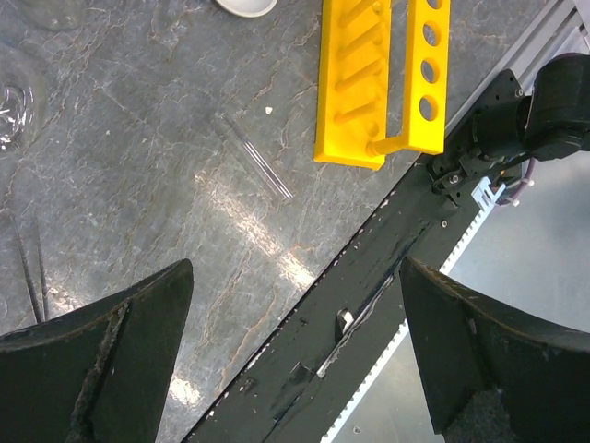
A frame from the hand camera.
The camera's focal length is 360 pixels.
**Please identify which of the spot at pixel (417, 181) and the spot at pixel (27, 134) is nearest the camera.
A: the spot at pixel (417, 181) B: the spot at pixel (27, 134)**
B

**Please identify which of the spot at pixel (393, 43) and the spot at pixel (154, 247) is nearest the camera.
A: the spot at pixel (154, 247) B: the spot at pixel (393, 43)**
A

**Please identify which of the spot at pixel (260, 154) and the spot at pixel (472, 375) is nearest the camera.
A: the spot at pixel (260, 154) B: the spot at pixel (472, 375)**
B

